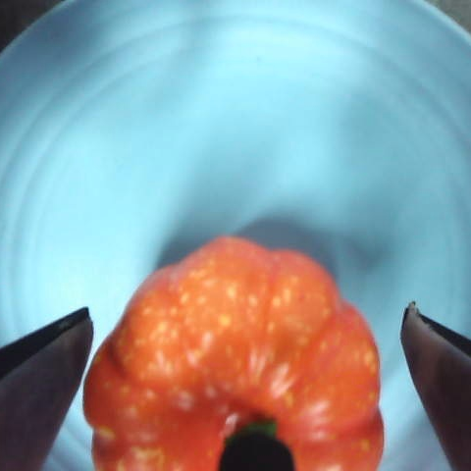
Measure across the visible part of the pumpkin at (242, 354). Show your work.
Physical span ≈ 7.0 cm
Endpoints: (97, 354), (377, 354)
Span in pixels = 377 - 97 = 280 px
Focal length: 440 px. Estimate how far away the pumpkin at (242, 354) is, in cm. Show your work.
Distance = focal length × physical span / span in pixels = 440 × 7.0 / 280 = 11.0 cm
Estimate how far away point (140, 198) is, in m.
0.16
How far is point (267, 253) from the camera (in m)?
0.12
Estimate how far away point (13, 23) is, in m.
0.16
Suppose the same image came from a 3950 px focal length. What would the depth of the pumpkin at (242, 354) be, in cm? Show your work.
Distance = focal length × physical span / span in pixels = 3950 × 7.0 / 280 = 98.8 cm
